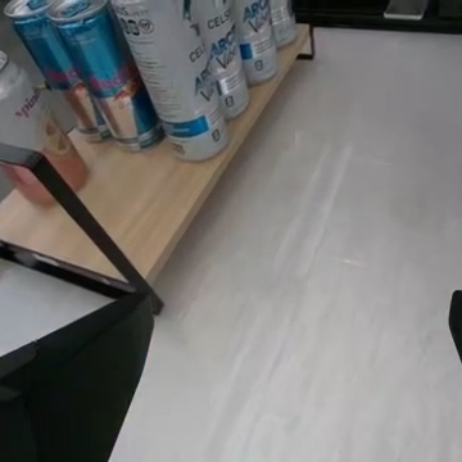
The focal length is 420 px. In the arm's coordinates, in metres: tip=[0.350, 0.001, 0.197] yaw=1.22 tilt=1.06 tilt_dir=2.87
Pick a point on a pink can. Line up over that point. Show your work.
Pink can: at (13, 109)
Going straight down, the gripper lands: below the picture
Gap right in the picture ≈ -0.208 m
Gap up in the picture ≈ 0.220 m
Picture right, in the arm's axes = (cos(yaw), sin(yaw)) = (cos(1.22), sin(1.22)) = (0.344, 0.939)
Picture up, in the arm's axes = (-sin(yaw), cos(yaw)) = (-0.939, 0.344)
Move = gap right * picture right + gap up * picture up = -0.208 * (0.344, 0.939) + 0.220 * (-0.939, 0.344) = (-0.278, -0.120) m
Target = tip + move = (0.350, 0.001) + (-0.278, -0.120) = (0.072, -0.119) m
Length of the move = sqrt((-0.278)^2 + (-0.120)^2) = 0.303 m
Lined up already (within 0.02 m)? 0.303 >= 0.02, so no
